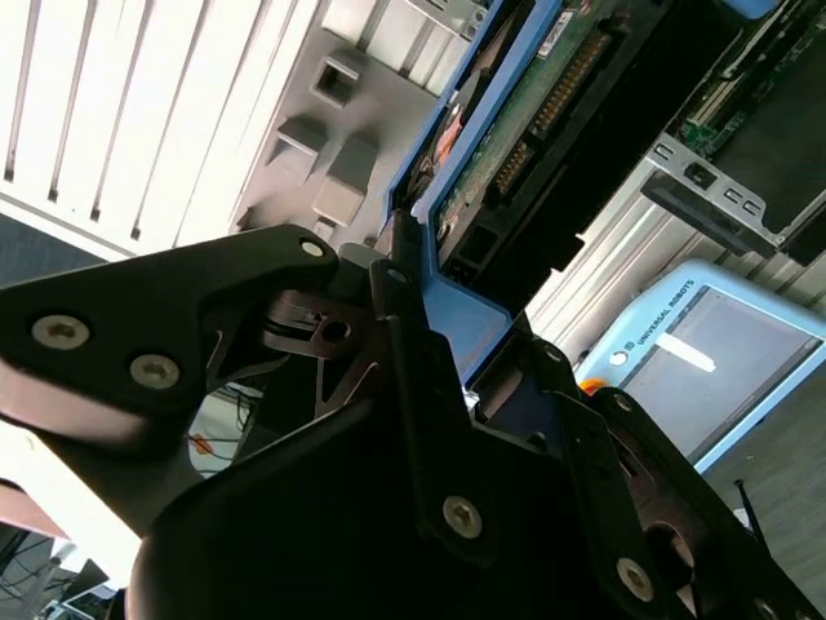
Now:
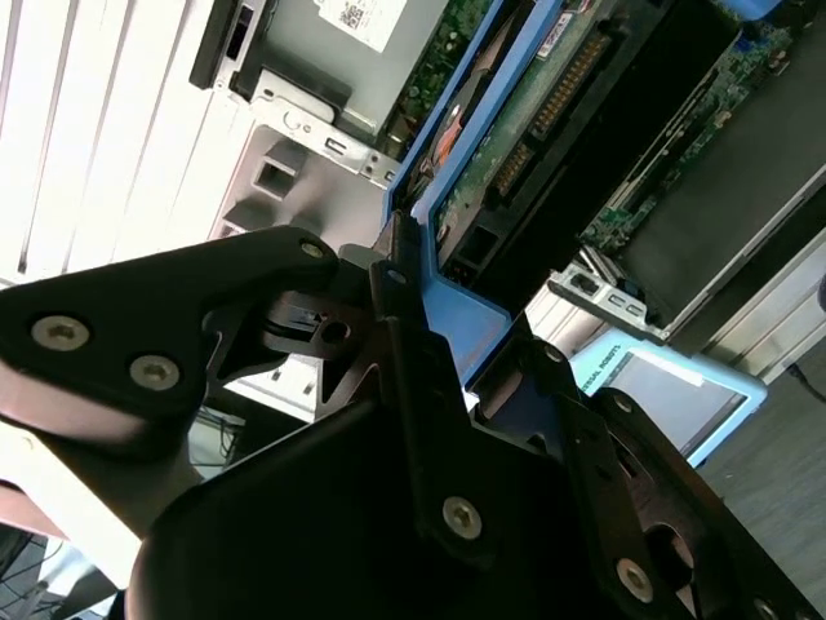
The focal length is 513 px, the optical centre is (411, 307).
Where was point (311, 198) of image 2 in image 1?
[369, 115]
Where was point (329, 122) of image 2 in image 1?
out of view
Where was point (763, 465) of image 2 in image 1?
[785, 446]
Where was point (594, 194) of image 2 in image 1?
moved
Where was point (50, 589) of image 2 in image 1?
[63, 566]
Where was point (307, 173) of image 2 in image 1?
[368, 83]
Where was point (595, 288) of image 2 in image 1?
[711, 180]
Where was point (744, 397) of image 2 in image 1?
[819, 341]
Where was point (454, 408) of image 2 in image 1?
on the gripper
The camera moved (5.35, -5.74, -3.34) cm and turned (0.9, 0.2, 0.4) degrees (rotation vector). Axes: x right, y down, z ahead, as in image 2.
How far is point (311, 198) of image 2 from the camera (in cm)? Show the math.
Same point in image 1: (369, 115)
Lens distortion: small
Corrected for the turn = (369, 115) rotated by (-0.9, -0.2, -0.4) degrees = (366, 124)
Parallax in y = 124 - 198 = -74 px
Pixels from centre = 124 - 307 = -183 px
Depth = (focal length * move down - pixels from centre * move ahead) / parallax = (513 * (-5.74) - (-183) * (-3.34)) / (-74) = (-2944.62 - 611.22) / (-74) = -3555.84 / (-74) = 48.1 cm
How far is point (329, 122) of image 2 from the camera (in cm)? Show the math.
Same point in image 1: out of view, so can't triangulate
Depth ≈ 28.0 cm
